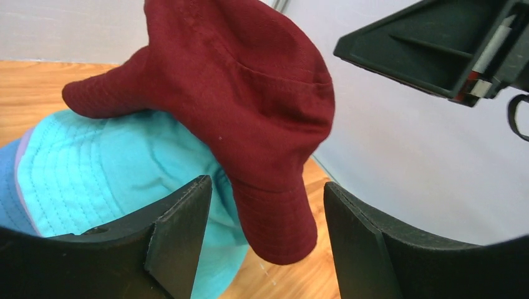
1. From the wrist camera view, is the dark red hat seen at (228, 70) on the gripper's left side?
Yes.
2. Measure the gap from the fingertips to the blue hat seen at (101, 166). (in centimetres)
Looks like 12.4 cm.
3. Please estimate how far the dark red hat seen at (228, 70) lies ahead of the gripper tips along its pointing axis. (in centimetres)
Approx. 4.5 cm.
